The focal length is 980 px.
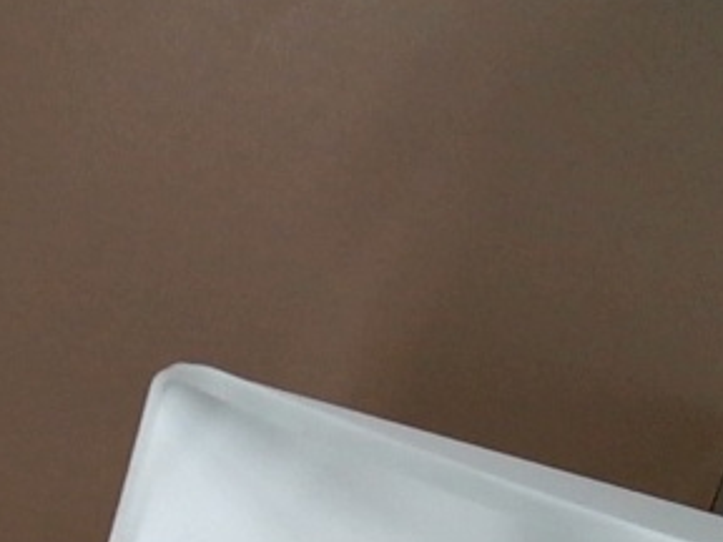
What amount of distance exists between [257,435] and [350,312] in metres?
0.206

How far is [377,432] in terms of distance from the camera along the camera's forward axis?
0.611 feet

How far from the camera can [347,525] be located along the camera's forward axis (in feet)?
0.628

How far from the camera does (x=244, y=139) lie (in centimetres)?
38.5

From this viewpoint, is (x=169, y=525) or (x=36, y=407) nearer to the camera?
(x=169, y=525)

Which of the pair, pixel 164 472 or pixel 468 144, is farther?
pixel 468 144

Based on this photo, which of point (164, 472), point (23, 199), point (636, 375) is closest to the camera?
point (164, 472)

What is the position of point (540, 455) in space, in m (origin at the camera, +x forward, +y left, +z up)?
(0.402, -0.071, -0.075)

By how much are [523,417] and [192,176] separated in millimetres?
163

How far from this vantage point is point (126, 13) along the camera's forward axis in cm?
37.8

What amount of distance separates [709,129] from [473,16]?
0.101 m

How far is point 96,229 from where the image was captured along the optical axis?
0.379 meters

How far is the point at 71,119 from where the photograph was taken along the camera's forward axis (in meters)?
0.376

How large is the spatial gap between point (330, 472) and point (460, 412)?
0.215m

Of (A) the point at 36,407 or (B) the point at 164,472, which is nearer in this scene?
(B) the point at 164,472

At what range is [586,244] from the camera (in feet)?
1.319

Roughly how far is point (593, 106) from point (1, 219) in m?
0.235

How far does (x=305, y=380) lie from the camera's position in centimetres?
39.0

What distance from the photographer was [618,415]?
1.332 feet

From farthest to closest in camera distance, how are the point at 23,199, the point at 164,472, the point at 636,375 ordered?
the point at 636,375, the point at 23,199, the point at 164,472

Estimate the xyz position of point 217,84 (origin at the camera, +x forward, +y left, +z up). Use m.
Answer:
(0.383, 0.057, 0.072)

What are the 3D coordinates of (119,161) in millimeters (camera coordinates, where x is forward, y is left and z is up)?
(379, 95, 43)

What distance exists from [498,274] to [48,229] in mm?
179
